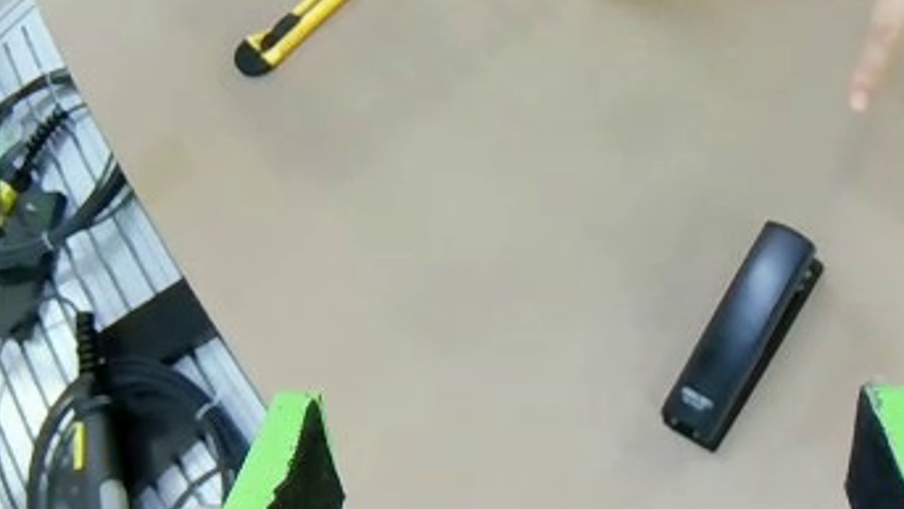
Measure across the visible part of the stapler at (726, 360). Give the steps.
True span ~ 11.8 cm
Edge pixels: (682, 437), (801, 234)
Span in pixels = sqrt((801 - 682)**2 + (437 - 234)**2) = 235 px
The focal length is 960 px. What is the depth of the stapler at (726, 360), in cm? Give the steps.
Distance from the camera = focal length * true span / span in pixels = 960 * 11.8 / 235 = 48.2 cm
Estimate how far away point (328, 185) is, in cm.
60.9
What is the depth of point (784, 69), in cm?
58.3
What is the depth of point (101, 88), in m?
0.70
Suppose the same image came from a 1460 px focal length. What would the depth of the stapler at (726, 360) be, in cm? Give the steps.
Distance from the camera = focal length * true span / span in pixels = 1460 * 11.8 / 235 = 73.3 cm
